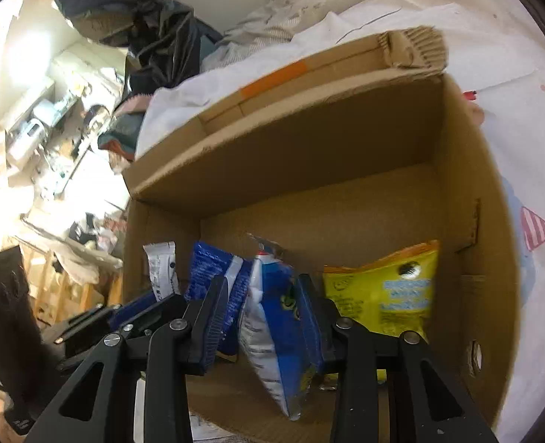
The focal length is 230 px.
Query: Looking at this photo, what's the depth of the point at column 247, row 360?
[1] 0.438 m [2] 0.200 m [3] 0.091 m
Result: [2] 0.200 m
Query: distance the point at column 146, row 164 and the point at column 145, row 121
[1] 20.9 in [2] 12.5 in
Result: [2] 12.5 in
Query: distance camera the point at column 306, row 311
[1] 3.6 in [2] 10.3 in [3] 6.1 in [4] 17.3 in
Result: [1] 3.6 in
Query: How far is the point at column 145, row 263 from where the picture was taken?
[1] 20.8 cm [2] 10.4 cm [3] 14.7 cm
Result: [1] 20.8 cm
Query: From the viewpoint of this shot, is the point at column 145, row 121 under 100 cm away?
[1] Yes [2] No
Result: [1] Yes
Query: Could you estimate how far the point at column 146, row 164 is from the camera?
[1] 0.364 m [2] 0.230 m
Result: [2] 0.230 m
